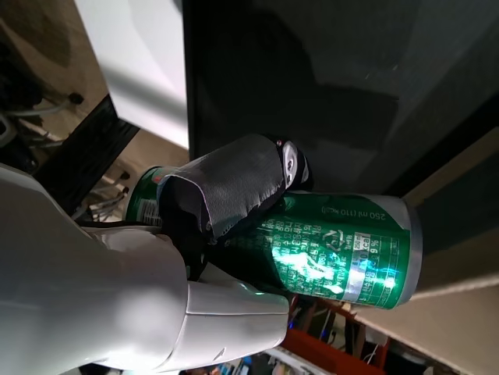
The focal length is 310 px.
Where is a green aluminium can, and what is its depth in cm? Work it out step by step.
Position in the image: (345, 248)
Endpoints: (252, 229), (421, 258)
Size in the image = √((421 - 252)² + (258 - 229)²) = 171 px
Physical size ≈ 6.9 cm
Depth = focal length · physical size / size in the image = 310 · 6.9 / 171 = 12.5 cm
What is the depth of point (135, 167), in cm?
236.5
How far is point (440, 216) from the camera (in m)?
0.177
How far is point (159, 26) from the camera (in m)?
0.217
